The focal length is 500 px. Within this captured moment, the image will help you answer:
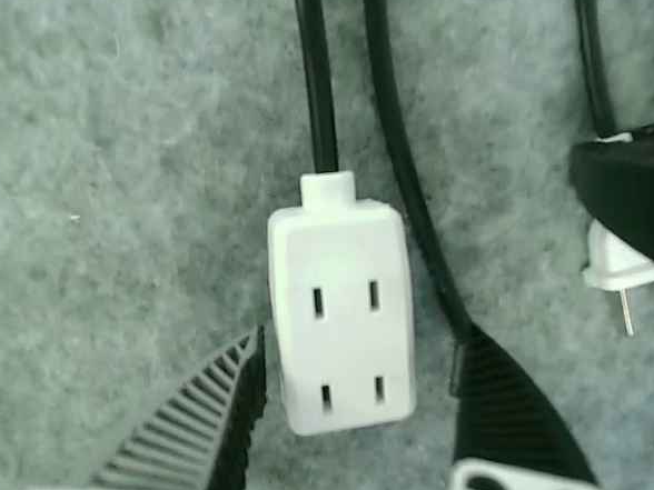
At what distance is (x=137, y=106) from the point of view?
0.371 feet

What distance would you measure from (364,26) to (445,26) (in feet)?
0.065

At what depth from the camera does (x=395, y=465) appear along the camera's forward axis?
0.474 feet

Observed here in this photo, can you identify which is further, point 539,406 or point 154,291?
point 154,291

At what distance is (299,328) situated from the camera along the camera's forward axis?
105mm

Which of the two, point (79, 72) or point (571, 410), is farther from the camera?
point (571, 410)

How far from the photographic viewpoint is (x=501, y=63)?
12.7 cm

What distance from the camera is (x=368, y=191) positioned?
13.0 cm

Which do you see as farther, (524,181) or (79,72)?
(524,181)

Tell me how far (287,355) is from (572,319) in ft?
0.283

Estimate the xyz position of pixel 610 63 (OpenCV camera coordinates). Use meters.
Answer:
(0.071, -0.045, 0.130)

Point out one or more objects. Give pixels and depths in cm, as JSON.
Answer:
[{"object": "white outlet block", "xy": [343, 318], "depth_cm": 10.7}]

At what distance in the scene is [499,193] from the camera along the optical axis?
135 mm

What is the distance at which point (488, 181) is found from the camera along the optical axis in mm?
134

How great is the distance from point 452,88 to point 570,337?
0.077 m

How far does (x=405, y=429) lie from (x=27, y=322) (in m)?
0.102

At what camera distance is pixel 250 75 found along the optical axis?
11.6 cm

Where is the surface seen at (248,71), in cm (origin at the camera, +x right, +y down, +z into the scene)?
(-1.8, -4.0, 11.6)
